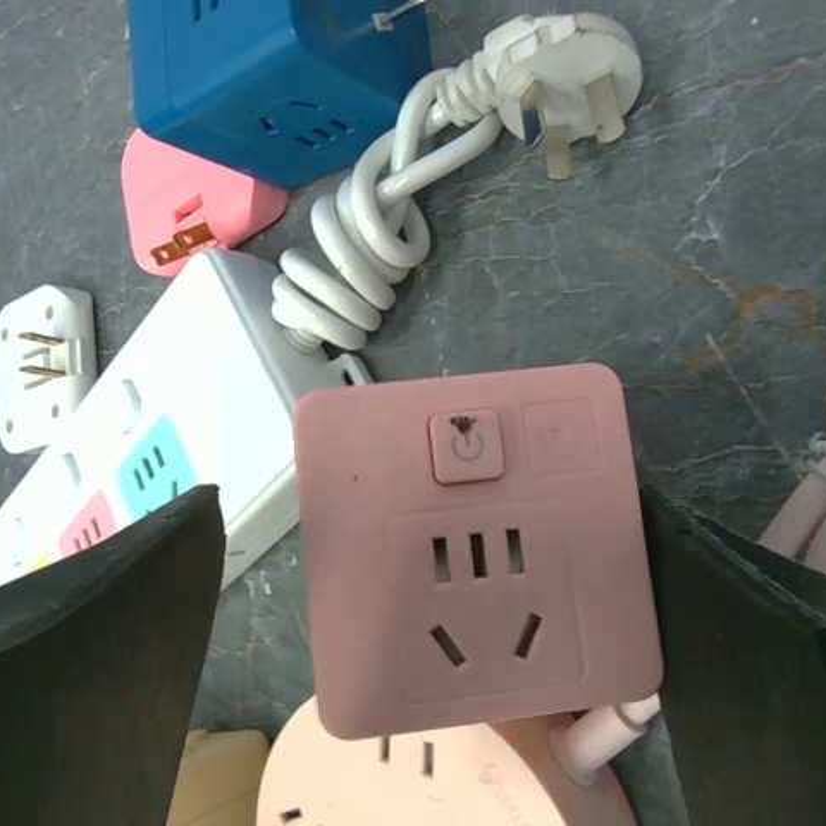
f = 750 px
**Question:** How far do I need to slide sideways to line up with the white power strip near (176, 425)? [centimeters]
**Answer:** 7.6 cm to the left

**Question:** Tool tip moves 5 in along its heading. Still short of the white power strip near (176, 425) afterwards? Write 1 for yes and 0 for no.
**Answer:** 0

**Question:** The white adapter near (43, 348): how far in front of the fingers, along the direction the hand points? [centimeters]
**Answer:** Approximately 12.7 cm

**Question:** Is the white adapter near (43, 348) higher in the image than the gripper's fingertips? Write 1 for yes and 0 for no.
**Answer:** 1

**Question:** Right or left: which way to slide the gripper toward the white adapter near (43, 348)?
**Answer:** Left

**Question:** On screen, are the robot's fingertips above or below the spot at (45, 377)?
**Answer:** Below

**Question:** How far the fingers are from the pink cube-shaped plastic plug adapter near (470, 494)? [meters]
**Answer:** Approximately 0.026 m

